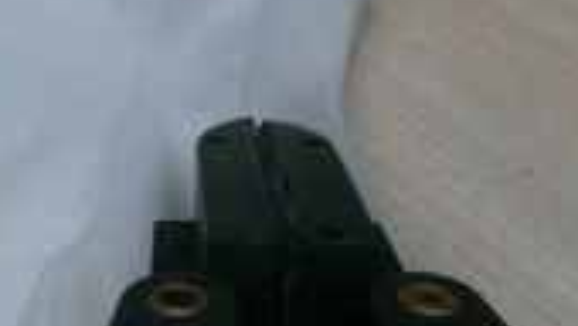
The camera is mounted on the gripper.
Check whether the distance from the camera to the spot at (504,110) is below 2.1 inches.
No
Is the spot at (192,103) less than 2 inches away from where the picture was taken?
No
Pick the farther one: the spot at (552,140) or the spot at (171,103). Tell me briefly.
That's the spot at (552,140).
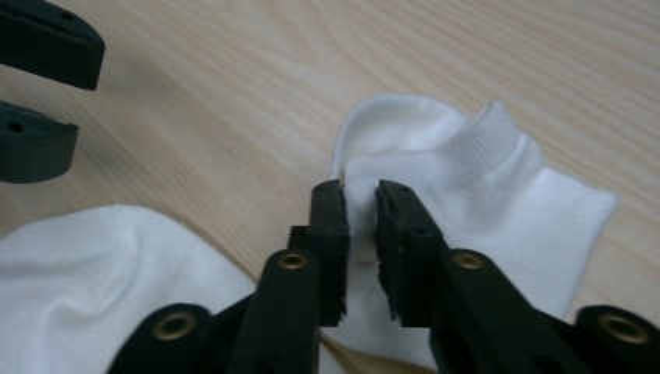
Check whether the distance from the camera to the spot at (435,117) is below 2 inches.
No
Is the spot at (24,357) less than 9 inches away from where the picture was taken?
Yes
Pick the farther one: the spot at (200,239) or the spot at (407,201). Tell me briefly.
That's the spot at (200,239).
